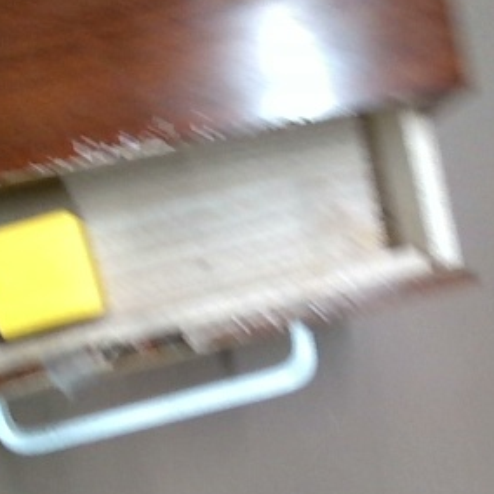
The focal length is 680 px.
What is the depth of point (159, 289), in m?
0.37
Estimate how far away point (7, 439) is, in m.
0.33
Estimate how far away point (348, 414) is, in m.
0.51
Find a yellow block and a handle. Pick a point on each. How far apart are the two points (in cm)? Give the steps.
Yellow block: at (37, 270), depth ~ 32.1 cm
Handle: at (233, 392), depth ~ 34.3 cm
Difference in the image plane ~ 11.1 cm
Depth difference = 34.3 - 32.1 = 2.2 cm
Total distance = sqrt(difference in the image plane**2 + depth difference**2) = sqrt(11.1**2 + 2.2**2) = 11.3 cm
